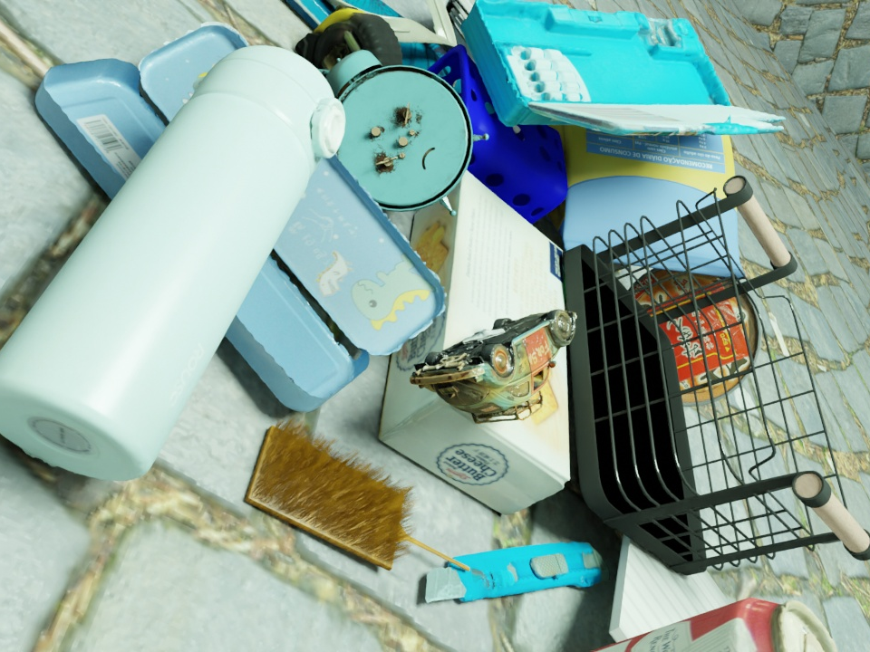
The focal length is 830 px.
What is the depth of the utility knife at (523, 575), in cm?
48.6
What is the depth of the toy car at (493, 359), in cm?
43.4
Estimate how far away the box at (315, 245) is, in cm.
43.8
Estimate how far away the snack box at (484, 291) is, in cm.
53.5
